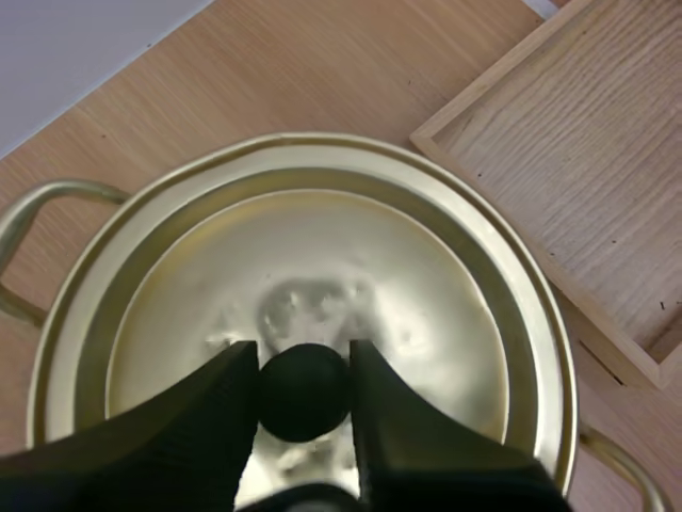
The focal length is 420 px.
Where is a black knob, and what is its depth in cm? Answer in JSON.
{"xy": [303, 393], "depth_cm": 10.8}
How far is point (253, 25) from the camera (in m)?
0.24
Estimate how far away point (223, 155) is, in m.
0.14
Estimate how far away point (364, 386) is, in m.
0.09
